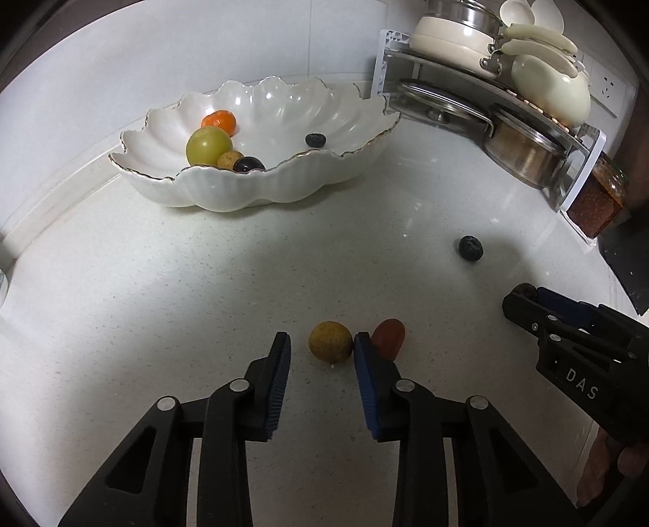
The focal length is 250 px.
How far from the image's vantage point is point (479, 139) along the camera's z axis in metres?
0.38

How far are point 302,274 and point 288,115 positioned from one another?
0.25 metres

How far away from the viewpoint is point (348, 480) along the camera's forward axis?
0.309ft

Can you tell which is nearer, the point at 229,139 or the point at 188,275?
the point at 188,275

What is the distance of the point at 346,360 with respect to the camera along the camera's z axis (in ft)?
0.44

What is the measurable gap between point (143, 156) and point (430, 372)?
31.7 cm

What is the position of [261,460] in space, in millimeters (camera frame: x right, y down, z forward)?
(-31, 94, 98)

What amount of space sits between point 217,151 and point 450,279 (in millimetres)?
228

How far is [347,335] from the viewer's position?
125 mm

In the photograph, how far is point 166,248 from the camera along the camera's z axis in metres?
0.17

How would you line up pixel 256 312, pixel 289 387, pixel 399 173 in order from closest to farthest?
pixel 289 387
pixel 256 312
pixel 399 173

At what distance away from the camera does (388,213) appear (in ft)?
0.68

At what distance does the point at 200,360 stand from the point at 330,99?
0.32 metres

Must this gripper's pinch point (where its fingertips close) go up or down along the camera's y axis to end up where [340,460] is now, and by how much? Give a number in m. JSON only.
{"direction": "down", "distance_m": 0.059}

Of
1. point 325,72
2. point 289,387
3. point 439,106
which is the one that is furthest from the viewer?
point 325,72

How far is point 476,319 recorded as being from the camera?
0.15 m

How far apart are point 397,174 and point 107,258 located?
304 millimetres

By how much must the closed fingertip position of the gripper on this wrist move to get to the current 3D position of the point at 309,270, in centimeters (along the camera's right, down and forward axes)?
(-0.8, -3.8, 3.7)

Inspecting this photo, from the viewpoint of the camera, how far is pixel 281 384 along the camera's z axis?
89 millimetres

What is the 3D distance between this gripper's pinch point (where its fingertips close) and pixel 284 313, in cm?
3.1

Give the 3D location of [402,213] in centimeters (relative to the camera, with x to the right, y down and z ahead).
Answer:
(7.2, -5.6, 20.8)

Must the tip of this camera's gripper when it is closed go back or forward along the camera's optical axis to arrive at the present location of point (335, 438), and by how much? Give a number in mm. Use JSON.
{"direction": "back", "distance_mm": 22}

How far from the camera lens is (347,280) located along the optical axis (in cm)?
16.4

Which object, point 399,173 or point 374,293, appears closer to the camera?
point 374,293

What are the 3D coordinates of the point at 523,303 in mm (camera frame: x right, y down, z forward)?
(135, 19, 126)

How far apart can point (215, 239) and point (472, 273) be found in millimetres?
205

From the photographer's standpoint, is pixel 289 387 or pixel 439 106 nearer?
pixel 289 387
